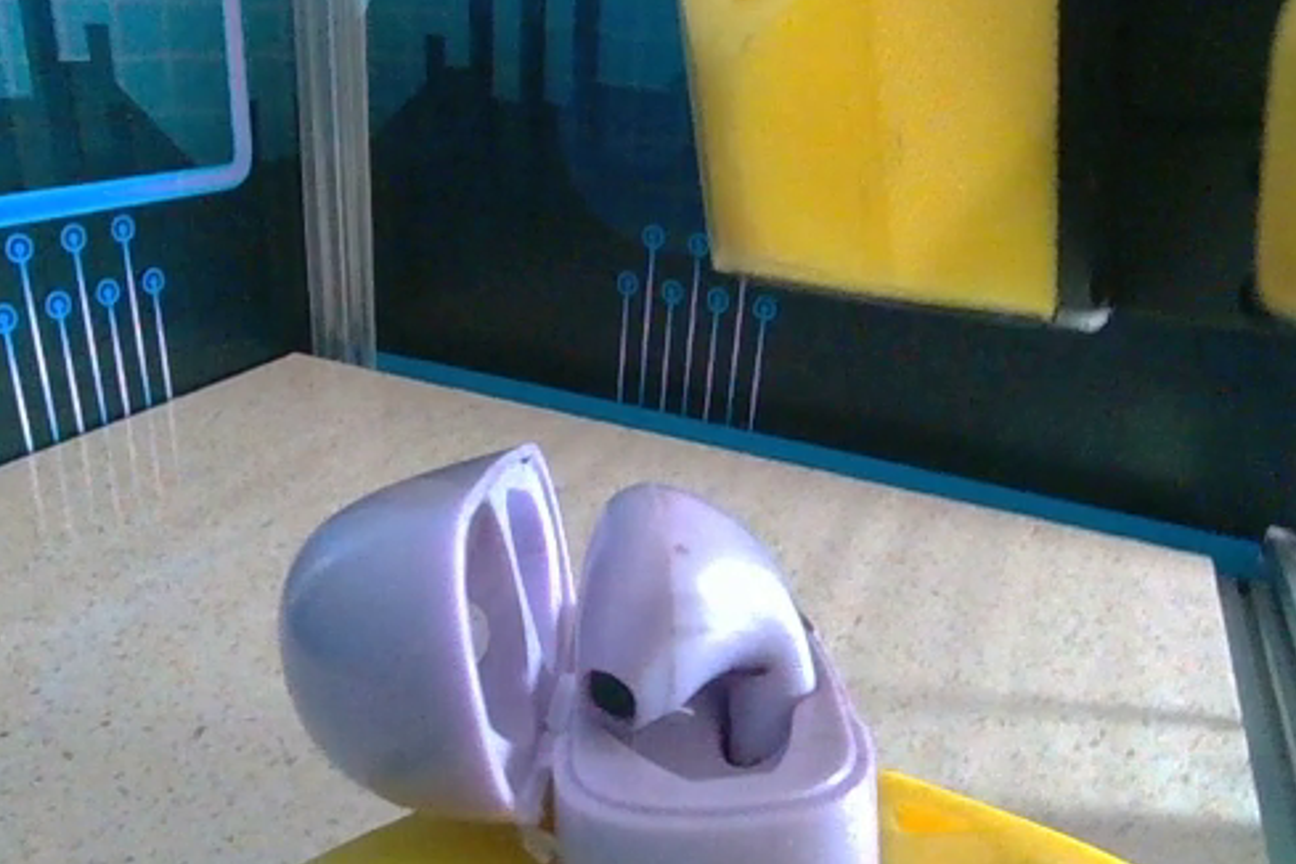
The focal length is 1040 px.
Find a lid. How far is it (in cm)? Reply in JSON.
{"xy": [428, 597], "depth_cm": 5.8}
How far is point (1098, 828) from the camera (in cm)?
41.4
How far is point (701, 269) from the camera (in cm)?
76.4
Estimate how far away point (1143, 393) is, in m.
0.68
